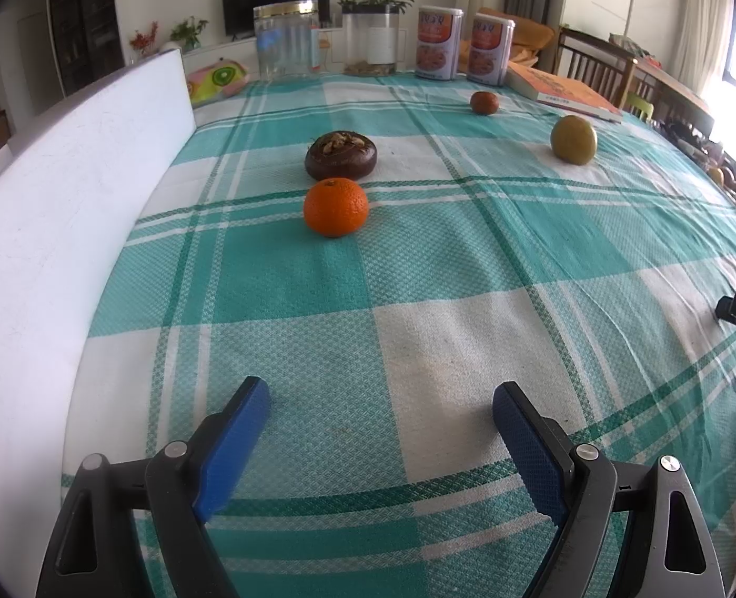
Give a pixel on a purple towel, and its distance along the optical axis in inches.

I don't see the purple towel anywhere in the frame.

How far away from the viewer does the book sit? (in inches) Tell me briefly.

14.9 inches or so.

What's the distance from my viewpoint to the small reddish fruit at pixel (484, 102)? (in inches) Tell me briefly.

That's 11.5 inches.

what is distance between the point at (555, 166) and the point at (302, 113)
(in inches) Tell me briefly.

~10.0 inches

